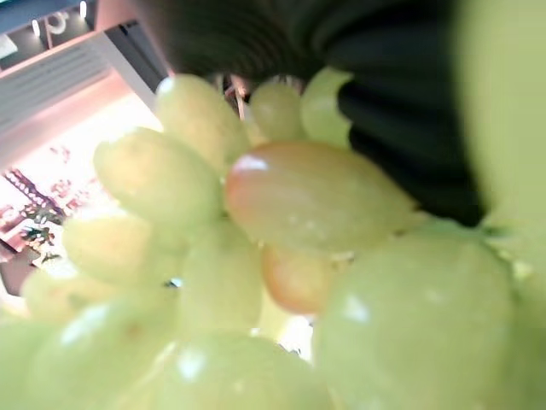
Operator: The spot at pixel (225, 108) and the spot at pixel (419, 71): which is further from the camera? Tell me briefly.
Robot: That would be the spot at pixel (225, 108).
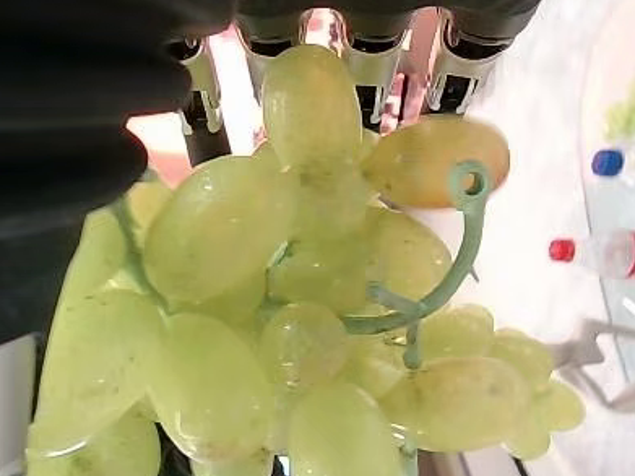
Operator: The spot at pixel (59, 153) and the spot at pixel (138, 296): which is further from the camera? Tell me briefly.
Robot: That would be the spot at pixel (138, 296).
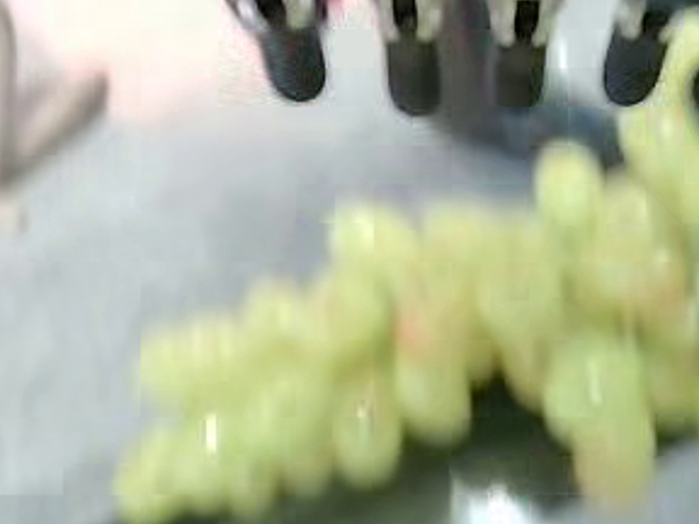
Operator: The spot at pixel (91, 372) and the spot at pixel (564, 319): which is further from the camera? Tell me briefly.
Robot: That would be the spot at pixel (91, 372).
